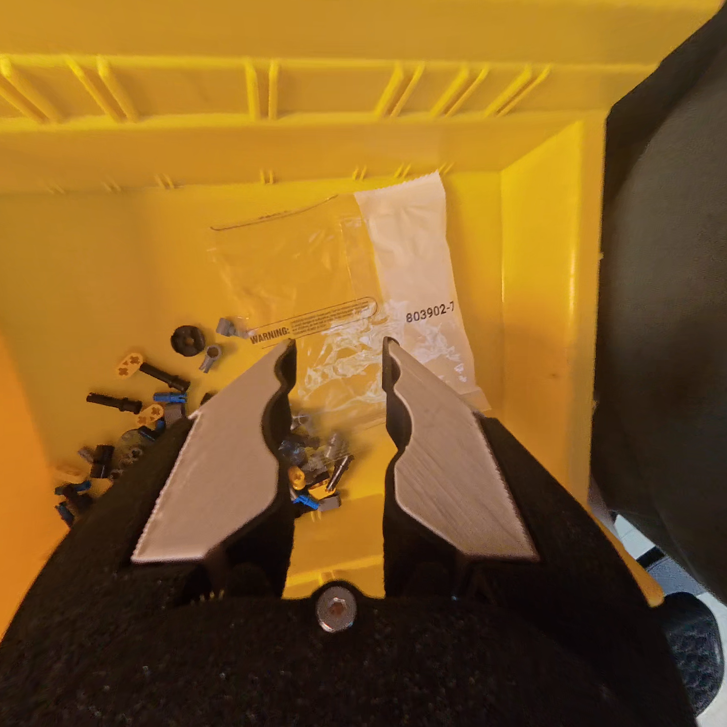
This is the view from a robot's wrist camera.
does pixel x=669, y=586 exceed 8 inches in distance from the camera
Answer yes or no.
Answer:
Yes
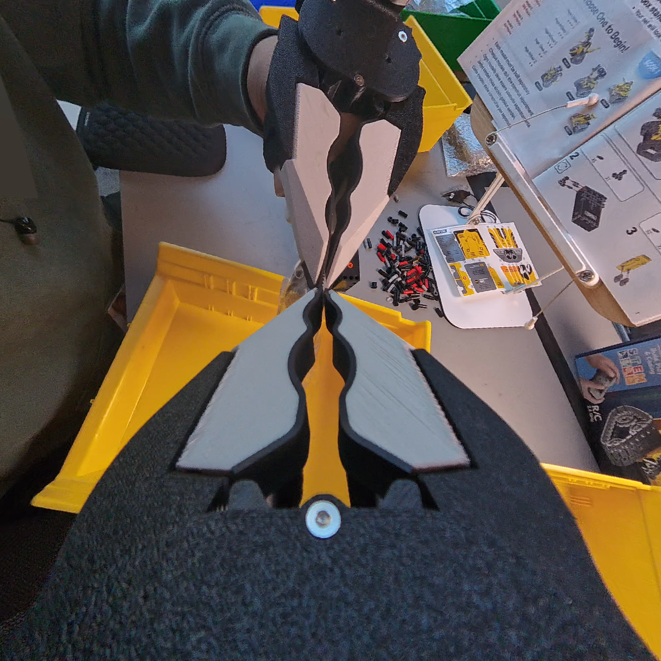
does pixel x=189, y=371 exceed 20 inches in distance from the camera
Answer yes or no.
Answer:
No
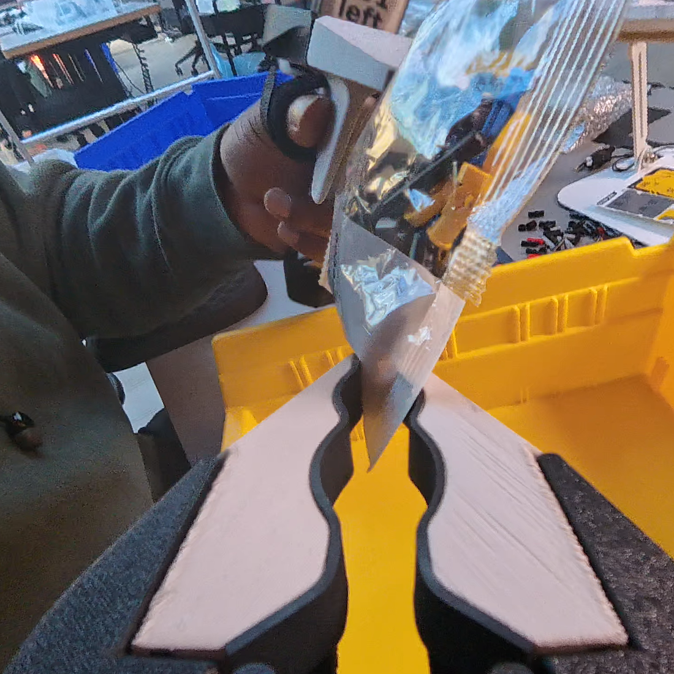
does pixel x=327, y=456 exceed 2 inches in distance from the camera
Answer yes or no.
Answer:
Yes
